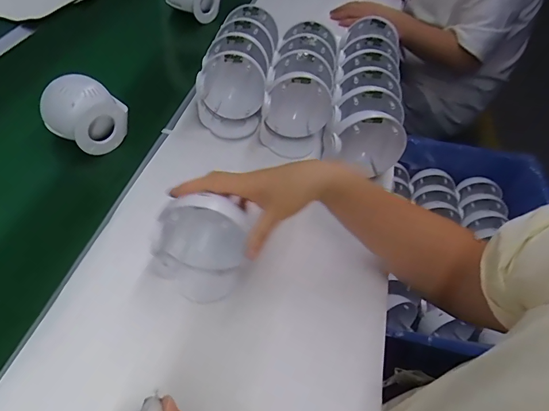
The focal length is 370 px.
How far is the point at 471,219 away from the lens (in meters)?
0.889

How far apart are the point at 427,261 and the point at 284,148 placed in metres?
0.283

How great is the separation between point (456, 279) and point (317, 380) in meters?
0.204

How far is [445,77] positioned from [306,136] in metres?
0.519

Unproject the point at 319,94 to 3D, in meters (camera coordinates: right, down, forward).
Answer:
(0.066, -0.168, 0.563)

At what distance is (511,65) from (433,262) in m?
0.768

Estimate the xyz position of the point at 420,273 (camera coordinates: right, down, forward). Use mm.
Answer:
(176, 83, 463)

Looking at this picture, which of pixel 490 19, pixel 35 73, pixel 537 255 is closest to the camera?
pixel 537 255

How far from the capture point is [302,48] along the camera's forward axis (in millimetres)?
619

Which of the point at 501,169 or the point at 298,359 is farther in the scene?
the point at 501,169

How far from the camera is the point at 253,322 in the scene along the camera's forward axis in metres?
0.457

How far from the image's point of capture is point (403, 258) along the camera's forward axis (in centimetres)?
46.3

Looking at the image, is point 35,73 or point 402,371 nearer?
point 402,371

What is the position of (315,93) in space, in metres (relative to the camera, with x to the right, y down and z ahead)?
(0.061, -0.169, 0.564)

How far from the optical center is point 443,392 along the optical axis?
28.9 centimetres

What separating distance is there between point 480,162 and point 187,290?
77.9cm

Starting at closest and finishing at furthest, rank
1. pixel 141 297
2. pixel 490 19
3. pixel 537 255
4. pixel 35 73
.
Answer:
pixel 537 255, pixel 141 297, pixel 490 19, pixel 35 73

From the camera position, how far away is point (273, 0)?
1.351 metres

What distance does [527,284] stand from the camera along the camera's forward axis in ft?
0.900

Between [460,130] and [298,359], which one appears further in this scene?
[460,130]

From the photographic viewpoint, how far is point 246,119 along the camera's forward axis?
63.6 centimetres

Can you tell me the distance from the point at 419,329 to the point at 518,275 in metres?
0.548

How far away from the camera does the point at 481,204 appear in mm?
902
